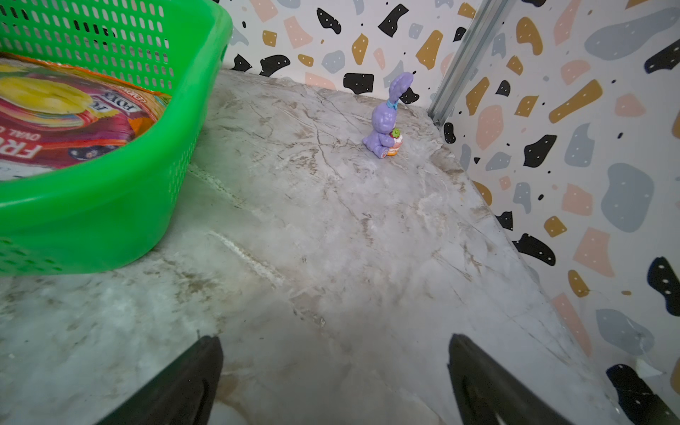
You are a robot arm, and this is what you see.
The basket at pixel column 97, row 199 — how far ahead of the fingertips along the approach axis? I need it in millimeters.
13 mm
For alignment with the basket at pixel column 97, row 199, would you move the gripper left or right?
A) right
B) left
B)
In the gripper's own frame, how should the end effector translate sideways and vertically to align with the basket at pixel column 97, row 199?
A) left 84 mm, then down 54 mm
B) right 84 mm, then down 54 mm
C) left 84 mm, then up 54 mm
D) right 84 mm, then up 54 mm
C)
